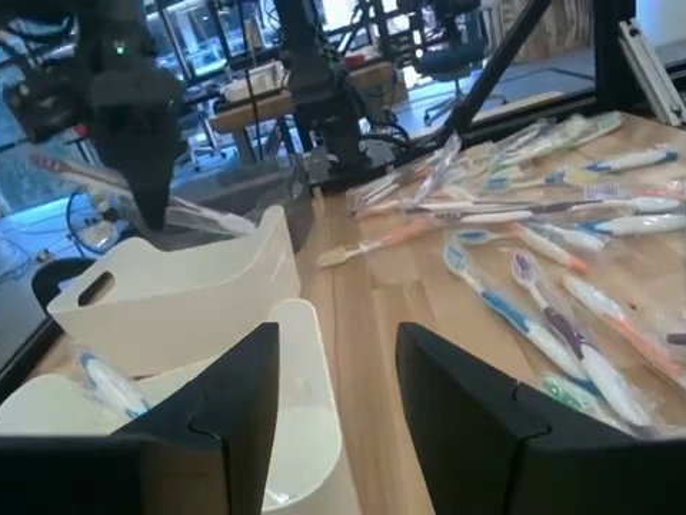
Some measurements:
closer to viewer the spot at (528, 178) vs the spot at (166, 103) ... the spot at (166, 103)
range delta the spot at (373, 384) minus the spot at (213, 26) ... -3393 millimetres
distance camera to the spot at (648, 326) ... 294 millimetres
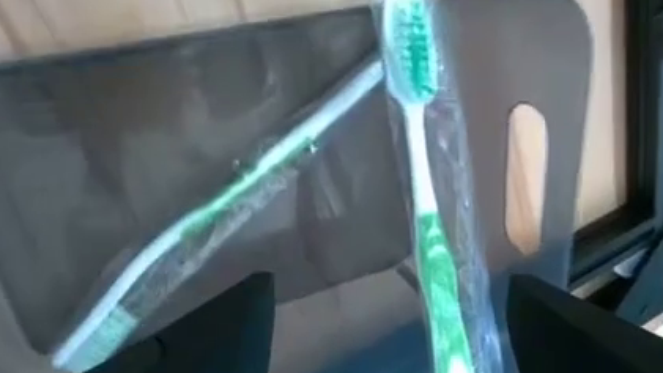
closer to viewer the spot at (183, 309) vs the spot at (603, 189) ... the spot at (183, 309)
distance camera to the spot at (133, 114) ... 183 millimetres
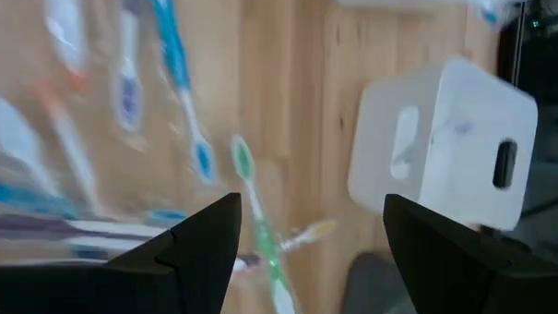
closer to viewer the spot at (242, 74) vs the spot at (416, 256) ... the spot at (416, 256)
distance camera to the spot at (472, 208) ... 342 millimetres
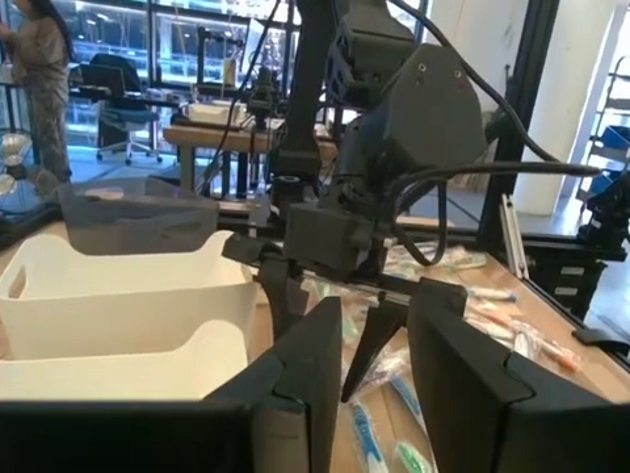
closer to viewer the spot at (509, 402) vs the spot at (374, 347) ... the spot at (509, 402)
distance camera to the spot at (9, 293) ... 338 millimetres
